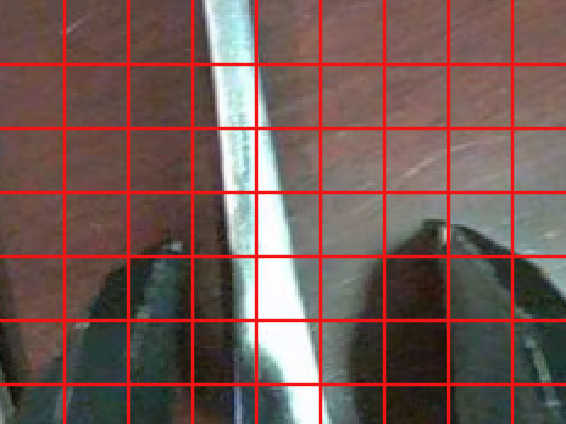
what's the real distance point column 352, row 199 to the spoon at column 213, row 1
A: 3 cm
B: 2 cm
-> A
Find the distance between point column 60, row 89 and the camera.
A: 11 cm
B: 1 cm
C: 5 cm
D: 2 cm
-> A
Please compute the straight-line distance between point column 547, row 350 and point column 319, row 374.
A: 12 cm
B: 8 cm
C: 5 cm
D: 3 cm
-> D
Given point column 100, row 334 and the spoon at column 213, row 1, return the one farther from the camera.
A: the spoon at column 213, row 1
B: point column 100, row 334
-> A
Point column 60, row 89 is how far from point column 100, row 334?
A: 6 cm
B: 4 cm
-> B
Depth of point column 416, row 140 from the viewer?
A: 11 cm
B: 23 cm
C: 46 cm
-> A
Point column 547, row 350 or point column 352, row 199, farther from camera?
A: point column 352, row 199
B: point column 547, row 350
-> A
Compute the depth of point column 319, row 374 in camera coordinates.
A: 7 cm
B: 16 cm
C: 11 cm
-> C
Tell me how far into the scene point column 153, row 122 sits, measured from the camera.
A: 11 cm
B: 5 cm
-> A
